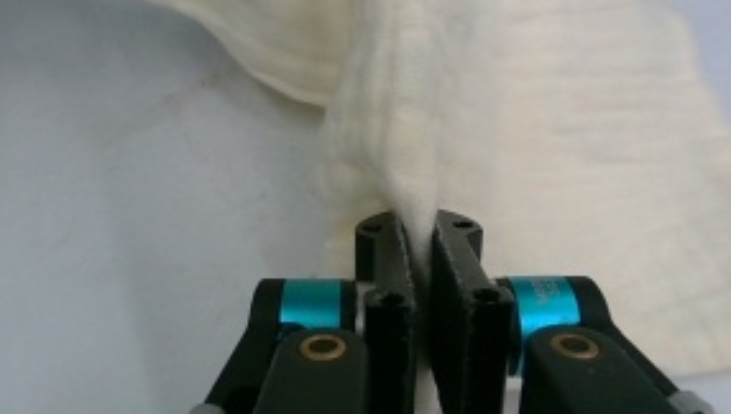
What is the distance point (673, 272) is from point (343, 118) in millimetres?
104

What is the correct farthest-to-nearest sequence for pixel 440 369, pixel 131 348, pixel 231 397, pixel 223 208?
pixel 223 208 → pixel 131 348 → pixel 440 369 → pixel 231 397

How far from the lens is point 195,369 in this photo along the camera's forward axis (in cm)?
15.1

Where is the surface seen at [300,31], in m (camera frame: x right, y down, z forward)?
(-0.021, -0.055, 0.179)

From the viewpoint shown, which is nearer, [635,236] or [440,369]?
[440,369]

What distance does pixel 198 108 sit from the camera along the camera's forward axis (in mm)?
211

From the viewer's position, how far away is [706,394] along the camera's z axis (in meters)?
0.14

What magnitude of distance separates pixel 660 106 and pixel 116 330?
191 millimetres

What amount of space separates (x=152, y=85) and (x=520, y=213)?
0.15 meters

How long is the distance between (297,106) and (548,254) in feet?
0.34

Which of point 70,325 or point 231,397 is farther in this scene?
point 70,325

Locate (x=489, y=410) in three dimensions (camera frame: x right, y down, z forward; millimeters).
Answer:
(18, 30, 80)

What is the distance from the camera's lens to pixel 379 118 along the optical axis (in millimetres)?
127

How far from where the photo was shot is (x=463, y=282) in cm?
8.2

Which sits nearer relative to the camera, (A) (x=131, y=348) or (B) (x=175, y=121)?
(A) (x=131, y=348)

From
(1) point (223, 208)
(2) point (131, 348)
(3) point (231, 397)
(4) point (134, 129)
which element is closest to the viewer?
(3) point (231, 397)

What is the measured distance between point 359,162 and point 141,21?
0.533 ft

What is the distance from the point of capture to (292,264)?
0.553 feet

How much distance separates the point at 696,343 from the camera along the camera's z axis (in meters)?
0.15

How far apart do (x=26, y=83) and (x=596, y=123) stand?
220 millimetres

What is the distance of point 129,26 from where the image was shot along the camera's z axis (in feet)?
0.80

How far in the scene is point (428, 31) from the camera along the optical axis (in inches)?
5.41

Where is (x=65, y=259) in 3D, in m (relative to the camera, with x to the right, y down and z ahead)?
(-0.096, 0.017, 0.175)
